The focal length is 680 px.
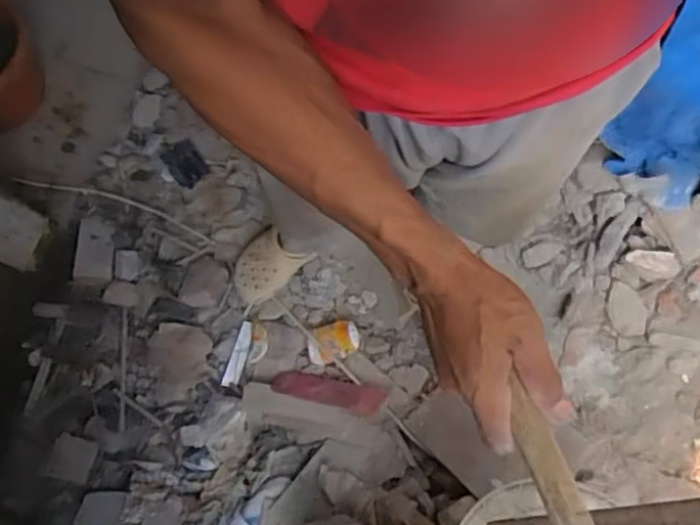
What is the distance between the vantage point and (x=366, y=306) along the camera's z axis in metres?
1.420

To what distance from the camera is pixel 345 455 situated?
128.0 cm

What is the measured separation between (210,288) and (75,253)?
13.51 inches

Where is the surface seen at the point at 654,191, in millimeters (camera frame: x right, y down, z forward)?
(591, -138, 1313)

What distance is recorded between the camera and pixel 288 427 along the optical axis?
1.356m

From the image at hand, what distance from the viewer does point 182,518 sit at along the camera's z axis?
51.45 inches

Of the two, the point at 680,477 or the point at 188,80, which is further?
the point at 680,477

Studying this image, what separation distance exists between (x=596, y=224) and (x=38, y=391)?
4.031 feet

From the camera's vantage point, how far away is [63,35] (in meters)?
1.592

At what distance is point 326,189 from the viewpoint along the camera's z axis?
1.410 feet

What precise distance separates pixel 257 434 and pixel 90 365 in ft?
1.400

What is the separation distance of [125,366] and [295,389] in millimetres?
394

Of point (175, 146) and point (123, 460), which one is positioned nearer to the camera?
point (123, 460)

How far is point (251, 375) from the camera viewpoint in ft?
4.663

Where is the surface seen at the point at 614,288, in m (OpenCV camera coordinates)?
(0.524, 0.050, 1.350)

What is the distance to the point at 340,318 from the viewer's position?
1412 millimetres

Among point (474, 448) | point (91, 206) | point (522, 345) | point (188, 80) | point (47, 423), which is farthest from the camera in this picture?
point (91, 206)

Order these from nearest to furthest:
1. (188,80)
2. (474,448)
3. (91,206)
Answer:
(188,80), (474,448), (91,206)

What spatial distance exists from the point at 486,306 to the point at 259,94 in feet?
0.633

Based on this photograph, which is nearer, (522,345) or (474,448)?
(522,345)

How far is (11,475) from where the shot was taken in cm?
143.5

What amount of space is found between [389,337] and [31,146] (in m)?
0.968

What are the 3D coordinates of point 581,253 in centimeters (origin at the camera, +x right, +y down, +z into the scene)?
(47.1, -2.0, 138.1)
